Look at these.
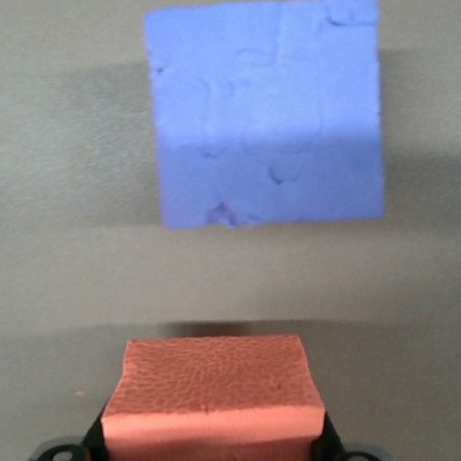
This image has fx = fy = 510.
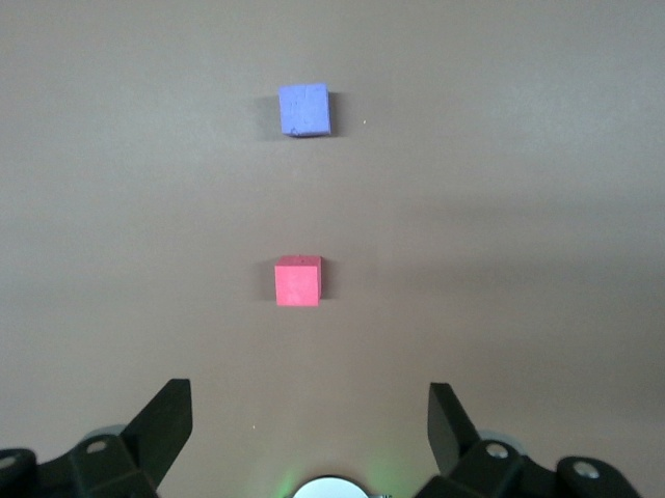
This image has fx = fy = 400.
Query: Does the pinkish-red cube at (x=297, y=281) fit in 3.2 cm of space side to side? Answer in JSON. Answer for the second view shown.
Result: {"value": false}
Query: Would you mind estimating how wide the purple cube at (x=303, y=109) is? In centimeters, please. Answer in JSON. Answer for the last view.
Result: {"value_cm": 6.3}
